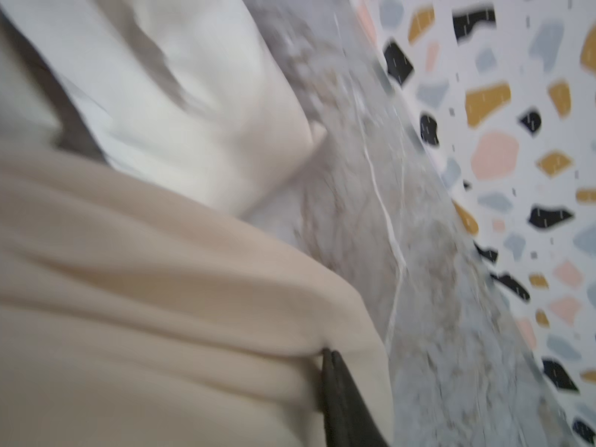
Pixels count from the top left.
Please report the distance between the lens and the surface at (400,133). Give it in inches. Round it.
13 in

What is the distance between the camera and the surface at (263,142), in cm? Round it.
17 cm

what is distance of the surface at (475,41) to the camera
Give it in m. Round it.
0.27 m

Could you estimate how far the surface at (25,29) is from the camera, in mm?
126 mm

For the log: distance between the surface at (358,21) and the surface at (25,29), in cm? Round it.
36 cm

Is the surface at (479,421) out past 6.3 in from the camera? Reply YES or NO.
YES

